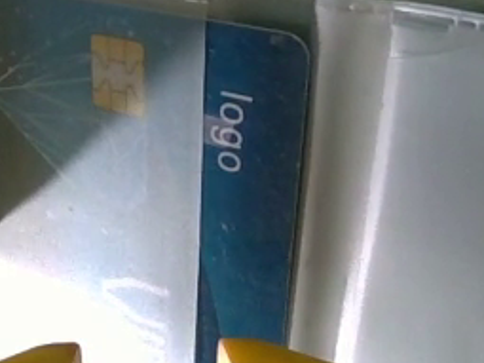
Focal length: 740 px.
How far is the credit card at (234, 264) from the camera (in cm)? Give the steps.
Actual size ≈ 1.4 cm
Edge pixels: (199, 264), (291, 266)
Size in pixels = √((291 − 199)² + (266 − 264)²) = 92 px
Depth = focal length × actual size / size in pixels = 740 × 1.4 / 92 = 11.3 cm
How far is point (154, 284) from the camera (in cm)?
11.8
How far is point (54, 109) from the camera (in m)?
0.116
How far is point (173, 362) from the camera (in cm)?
12.2
